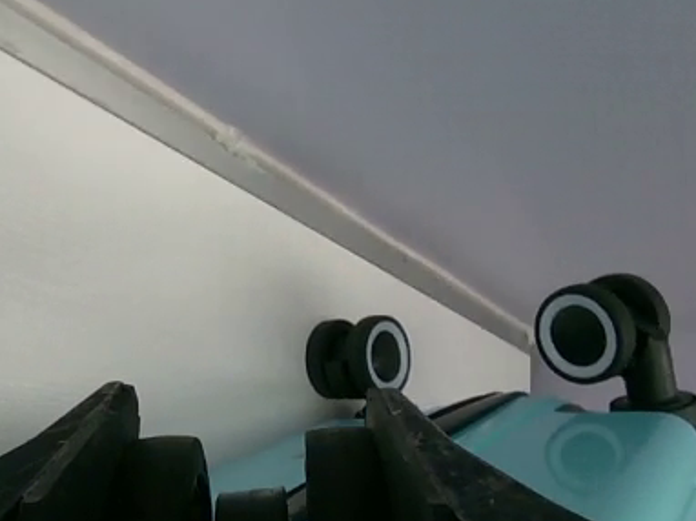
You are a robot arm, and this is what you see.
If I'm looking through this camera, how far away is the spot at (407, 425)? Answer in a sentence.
The depth of the spot at (407, 425) is 11.6 centimeters.

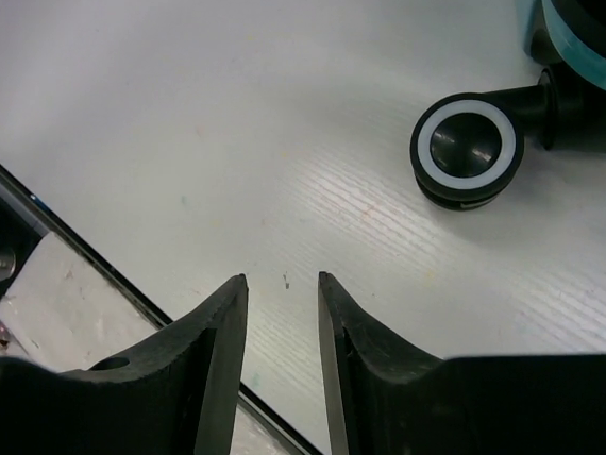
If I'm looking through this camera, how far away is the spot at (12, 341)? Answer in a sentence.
The depth of the spot at (12, 341) is 34.3 centimeters.

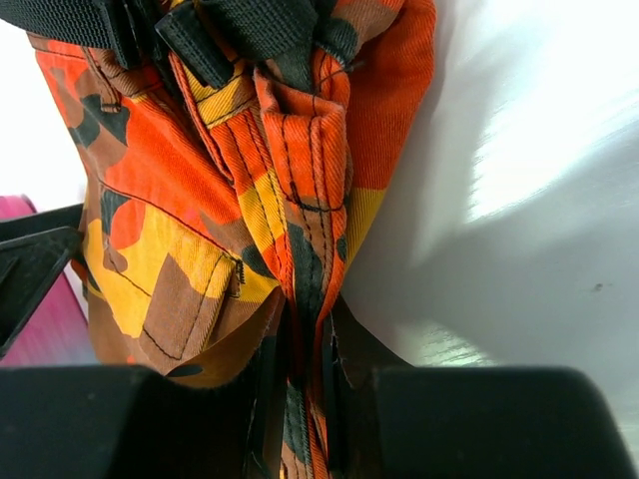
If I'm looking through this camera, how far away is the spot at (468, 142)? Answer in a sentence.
The depth of the spot at (468, 142) is 11.1 centimeters.

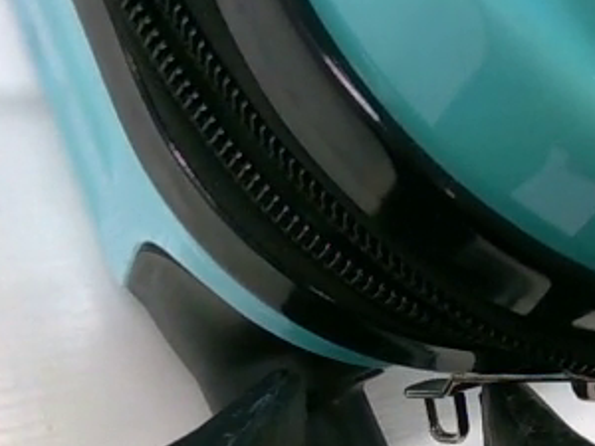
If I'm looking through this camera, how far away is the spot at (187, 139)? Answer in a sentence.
The depth of the spot at (187, 139) is 13.4 centimeters.

